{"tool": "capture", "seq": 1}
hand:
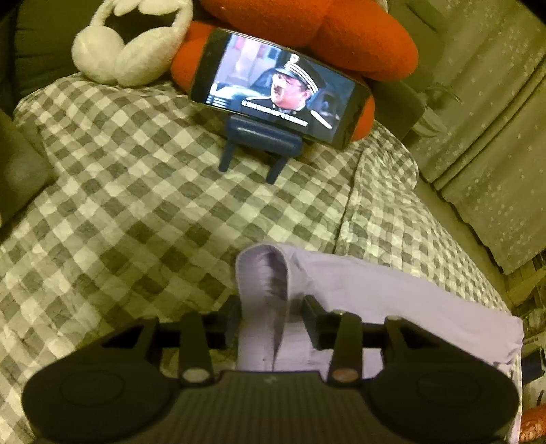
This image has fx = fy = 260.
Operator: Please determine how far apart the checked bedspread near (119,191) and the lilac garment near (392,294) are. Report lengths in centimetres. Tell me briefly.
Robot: About 26.1 centimeters apart.
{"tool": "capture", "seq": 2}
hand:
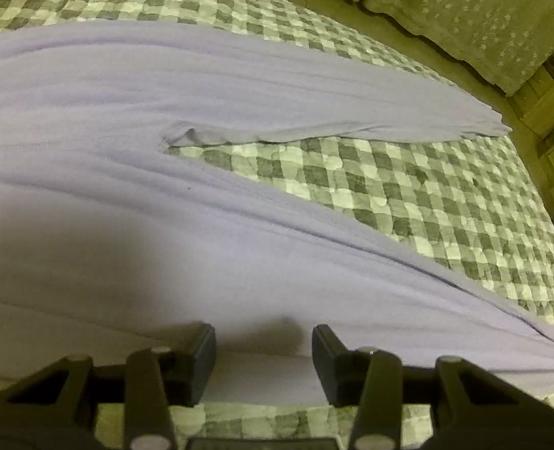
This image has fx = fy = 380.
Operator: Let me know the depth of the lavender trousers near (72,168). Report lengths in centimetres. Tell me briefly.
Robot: The depth is 18.2 centimeters.
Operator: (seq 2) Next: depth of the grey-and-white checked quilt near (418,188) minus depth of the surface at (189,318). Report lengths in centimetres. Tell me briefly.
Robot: The grey-and-white checked quilt near (418,188) is farther by 13.8 centimeters.
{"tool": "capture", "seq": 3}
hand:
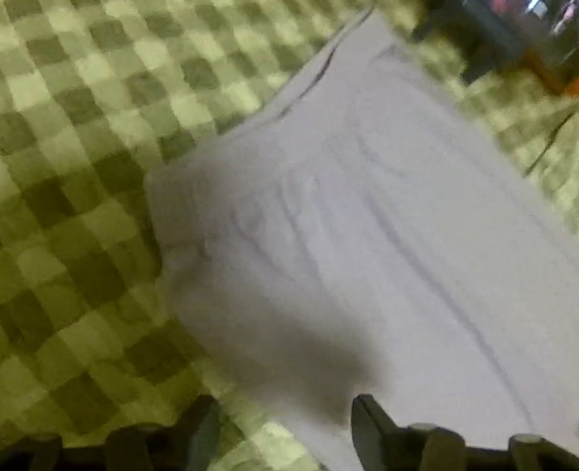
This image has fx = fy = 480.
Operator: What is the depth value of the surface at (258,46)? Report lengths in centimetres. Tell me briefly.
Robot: Looks like 24.5 centimeters.
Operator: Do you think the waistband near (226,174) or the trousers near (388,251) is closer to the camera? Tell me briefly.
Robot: It's the waistband.
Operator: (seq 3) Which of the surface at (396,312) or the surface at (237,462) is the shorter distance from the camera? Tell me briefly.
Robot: The surface at (237,462), it seems.
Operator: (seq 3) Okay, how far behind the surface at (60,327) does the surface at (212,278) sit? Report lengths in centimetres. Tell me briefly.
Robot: About 2.7 centimeters further away.
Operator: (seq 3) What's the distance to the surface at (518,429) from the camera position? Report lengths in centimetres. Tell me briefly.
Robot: Somewhere near 22.0 centimeters.
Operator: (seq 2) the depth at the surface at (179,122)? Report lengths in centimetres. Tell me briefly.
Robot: About 22.6 centimeters.
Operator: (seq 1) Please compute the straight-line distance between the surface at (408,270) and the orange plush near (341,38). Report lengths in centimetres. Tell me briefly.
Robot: Just about 28.2 centimeters.
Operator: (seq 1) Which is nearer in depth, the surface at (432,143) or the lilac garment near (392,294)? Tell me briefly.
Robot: The lilac garment near (392,294) is closer.
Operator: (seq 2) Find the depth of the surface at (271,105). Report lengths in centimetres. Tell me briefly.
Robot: 27.6 centimeters or so.
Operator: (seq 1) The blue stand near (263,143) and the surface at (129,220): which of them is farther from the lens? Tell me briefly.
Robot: The blue stand near (263,143) is farther.
